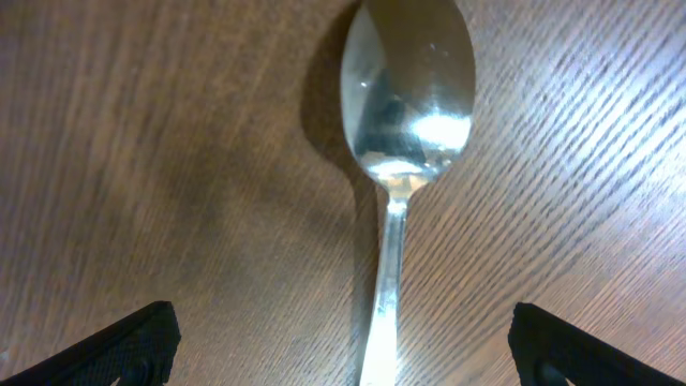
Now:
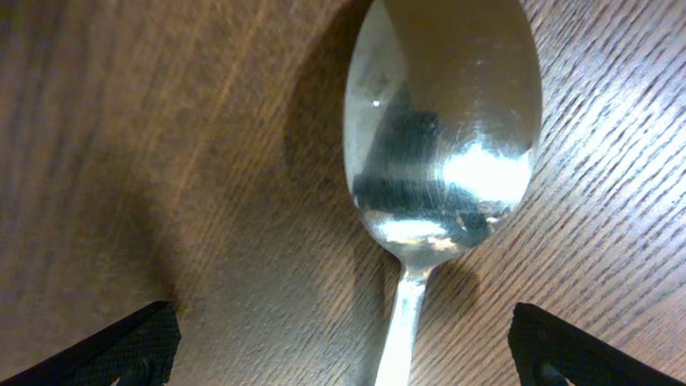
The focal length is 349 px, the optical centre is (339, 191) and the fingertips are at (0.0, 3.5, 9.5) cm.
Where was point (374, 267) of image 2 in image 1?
[370, 206]
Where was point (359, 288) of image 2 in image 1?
[359, 226]
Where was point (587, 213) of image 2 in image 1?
[528, 159]
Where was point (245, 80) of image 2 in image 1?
[273, 70]
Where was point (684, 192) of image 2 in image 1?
[599, 140]
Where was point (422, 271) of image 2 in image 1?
[404, 195]
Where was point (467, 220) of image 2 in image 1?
[432, 158]
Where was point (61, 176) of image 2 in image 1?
[146, 144]
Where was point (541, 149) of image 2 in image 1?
[486, 111]
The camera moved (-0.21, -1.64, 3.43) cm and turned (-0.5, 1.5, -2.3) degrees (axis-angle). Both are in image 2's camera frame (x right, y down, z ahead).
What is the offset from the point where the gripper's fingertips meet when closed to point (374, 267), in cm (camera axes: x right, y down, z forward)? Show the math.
In image 1: (370, 206)
Lens distortion: small
Without the rotation = (370, 206) rotated by (0.5, -1.5, 2.3) degrees = (360, 204)
Shift in y = 204 − 267 = -63 px
Pixels from centre = 204 − 191 = 13 px
Depth = (focal length × move down − pixels from centre × move ahead) / shift = (349 × (-1.64) − 13 × 3.43) / (-63) = (-572.36 − 44.59) / (-63) = -616.95 / (-63) = 9.8 cm
Right of the camera = (x − centre x) × depth / focal length = (374 − 339) × 9.8 / 349 = 1.0 cm
Down from the camera = (y − centre y) × depth / focal length = (267 − 191) × 9.8 / 349 = 2.1 cm
Offset = (right, down, depth) − fingertips = (1.0, 2.1, 9.8) − (0.0, 3.5, 9.5) = (1.0, -1.4, 0.3) cm
Would closing now pinch that exact spot? maybe
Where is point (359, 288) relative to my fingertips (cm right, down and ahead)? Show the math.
In image 1: (359, 226)
Lens distortion: small
Without the rotation = (359, 226) rotated by (0.5, -1.5, 2.3) degrees = (348, 223)
Shift in y = 223 − 288 = -65 px
Pixels from centre = 223 − 191 = 32 px
Depth = (focal length × move down − pixels from centre × move ahead) / shift = (349 × (-1.64) − 32 × 3.43) / (-65) = (-572.36 − 109.76) / (-65) = -682.12 / (-65) = 10.5 cm
Right of the camera = (x − centre x) × depth / focal length = (359 − 339) × 10.5 / 349 = 0.6 cm
Down from the camera = (y − centre y) × depth / focal length = (288 − 191) × 10.5 / 349 = 2.9 cm
Offset = (right, down, depth) − fingertips = (0.6, 2.9, 10.5) − (0.0, 3.5, 9.5) = (0.6, -0.6, 1.0) cm
Would closing now pinch that exact spot? maybe
